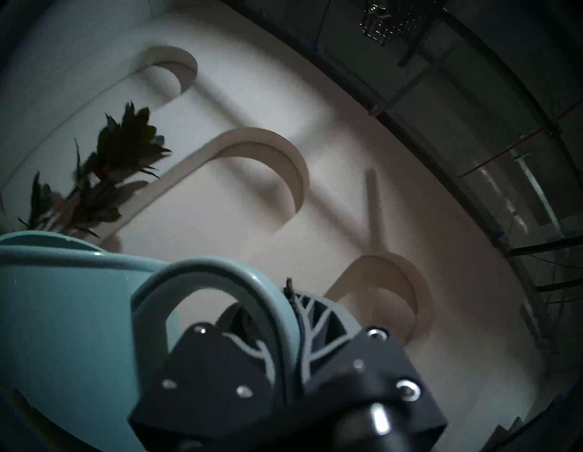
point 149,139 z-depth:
1.2 meters
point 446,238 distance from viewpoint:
1.7 meters
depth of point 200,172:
1.7 meters
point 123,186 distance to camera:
1.3 meters
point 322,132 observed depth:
1.8 meters
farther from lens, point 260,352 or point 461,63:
point 461,63
